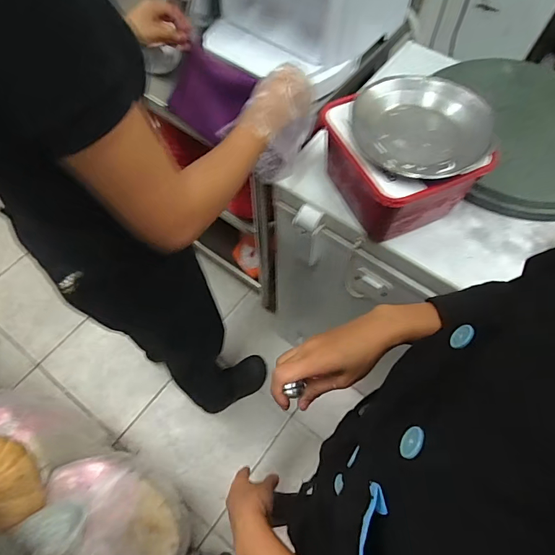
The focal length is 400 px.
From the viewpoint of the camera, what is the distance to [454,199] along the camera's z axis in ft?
1.963

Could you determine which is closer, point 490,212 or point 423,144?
point 423,144

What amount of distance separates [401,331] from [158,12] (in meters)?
0.644

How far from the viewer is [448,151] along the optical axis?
55.9 cm

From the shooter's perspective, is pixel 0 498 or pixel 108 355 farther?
pixel 108 355

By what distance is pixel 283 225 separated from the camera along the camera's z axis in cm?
76.1

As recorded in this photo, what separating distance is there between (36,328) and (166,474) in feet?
2.288

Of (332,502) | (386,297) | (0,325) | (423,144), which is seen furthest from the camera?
(0,325)

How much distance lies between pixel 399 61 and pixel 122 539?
1.066 metres

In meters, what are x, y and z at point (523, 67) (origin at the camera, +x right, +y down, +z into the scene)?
(0.498, -0.427, 0.802)

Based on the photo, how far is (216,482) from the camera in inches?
48.43

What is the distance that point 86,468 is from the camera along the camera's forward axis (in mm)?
790

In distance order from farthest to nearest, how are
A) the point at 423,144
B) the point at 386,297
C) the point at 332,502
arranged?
the point at 386,297, the point at 423,144, the point at 332,502

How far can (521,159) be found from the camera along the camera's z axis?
0.702 metres

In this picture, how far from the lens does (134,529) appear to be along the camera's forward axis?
71.5 centimetres

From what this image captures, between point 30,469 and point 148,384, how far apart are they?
64.7 cm

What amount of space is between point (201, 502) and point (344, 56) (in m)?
1.275

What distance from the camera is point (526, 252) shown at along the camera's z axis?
63.8cm

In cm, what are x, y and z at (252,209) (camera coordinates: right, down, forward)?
(-6.5, -17.7, 103.8)

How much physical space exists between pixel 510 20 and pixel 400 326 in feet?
3.012

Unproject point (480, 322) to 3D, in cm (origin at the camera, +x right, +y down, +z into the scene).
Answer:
(22.3, 4.9, 43.4)

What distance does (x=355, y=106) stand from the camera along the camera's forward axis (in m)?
0.586

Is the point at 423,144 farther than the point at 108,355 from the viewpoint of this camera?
No
